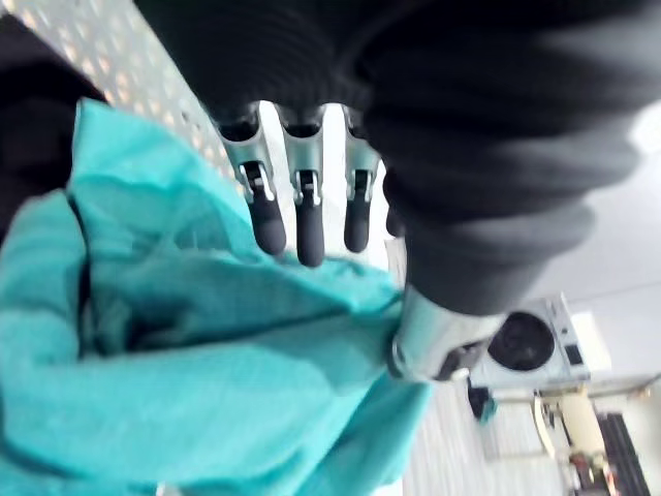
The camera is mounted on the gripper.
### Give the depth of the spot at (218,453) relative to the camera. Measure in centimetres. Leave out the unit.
9.0

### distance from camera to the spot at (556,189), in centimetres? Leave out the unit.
5.6

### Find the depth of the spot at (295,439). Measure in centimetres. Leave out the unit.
9.7

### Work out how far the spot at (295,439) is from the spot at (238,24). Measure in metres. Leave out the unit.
0.109

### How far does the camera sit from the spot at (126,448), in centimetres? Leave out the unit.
8.6

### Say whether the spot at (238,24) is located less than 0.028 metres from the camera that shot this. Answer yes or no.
No.

